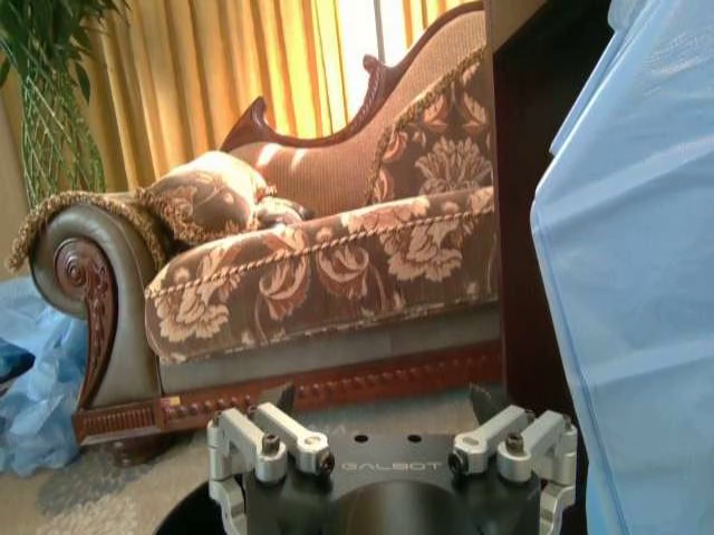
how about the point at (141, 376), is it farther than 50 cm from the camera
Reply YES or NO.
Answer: YES.
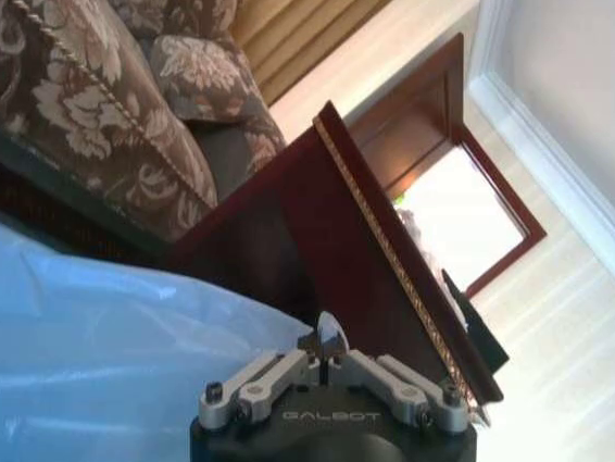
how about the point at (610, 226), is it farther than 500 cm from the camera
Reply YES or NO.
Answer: NO.
